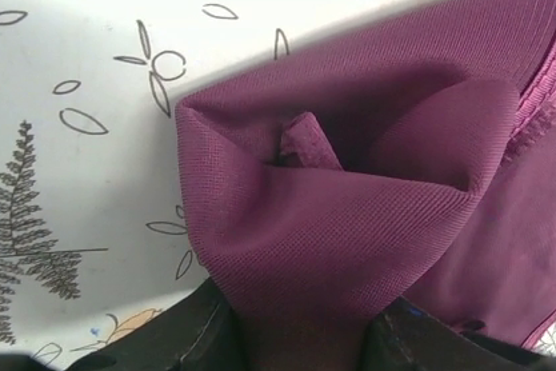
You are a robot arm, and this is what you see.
Input: Give the lateral move that would center the gripper on the cloth seen at (x=454, y=155).
A) 3.5cm to the right B) 3.5cm to the left
Output: A) 3.5cm to the right
